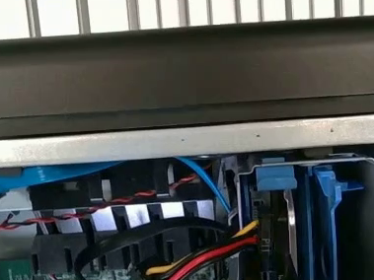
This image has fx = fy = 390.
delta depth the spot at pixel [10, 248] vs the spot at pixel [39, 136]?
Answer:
7 inches
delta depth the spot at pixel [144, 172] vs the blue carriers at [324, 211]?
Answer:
1 inch
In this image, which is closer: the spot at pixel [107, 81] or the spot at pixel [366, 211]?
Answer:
The spot at pixel [107, 81]
